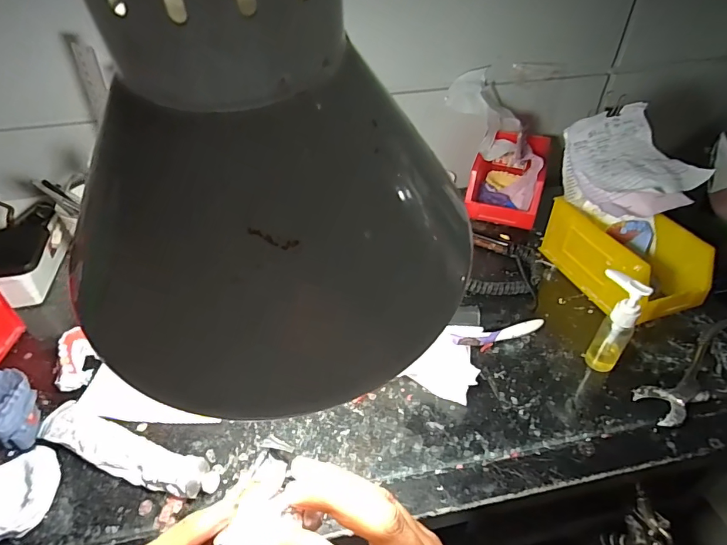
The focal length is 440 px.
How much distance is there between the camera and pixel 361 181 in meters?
0.16

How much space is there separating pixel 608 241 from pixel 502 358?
18.6cm

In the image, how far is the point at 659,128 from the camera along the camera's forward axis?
0.77 m

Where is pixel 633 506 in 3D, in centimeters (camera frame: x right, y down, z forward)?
(27.7, 24.0, 44.8)

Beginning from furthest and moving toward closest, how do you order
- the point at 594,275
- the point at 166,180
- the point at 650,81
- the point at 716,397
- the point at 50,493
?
the point at 650,81 > the point at 594,275 > the point at 716,397 > the point at 50,493 > the point at 166,180

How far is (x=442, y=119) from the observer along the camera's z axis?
2.423 feet

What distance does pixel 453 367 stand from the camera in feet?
1.47

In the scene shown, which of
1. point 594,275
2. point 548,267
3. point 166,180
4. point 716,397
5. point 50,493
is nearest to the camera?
point 166,180

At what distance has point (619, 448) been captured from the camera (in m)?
0.40

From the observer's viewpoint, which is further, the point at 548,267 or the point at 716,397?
the point at 548,267

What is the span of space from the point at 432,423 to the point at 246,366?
32.2cm

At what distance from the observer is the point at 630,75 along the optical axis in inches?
27.69

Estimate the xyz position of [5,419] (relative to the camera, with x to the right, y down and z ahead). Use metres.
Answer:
(-0.318, 0.130, 0.389)

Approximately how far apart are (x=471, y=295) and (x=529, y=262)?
9.6 cm

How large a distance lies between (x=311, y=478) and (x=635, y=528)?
1.314 feet

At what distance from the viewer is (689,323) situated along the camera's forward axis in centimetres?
50.4

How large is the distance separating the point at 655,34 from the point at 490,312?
0.52m

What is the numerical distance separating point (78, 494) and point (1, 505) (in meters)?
0.05

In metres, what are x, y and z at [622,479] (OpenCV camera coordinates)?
(0.269, 0.215, 0.454)

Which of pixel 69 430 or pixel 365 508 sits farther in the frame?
pixel 69 430

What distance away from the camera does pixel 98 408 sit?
0.42m

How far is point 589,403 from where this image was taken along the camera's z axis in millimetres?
444

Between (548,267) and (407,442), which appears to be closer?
(407,442)
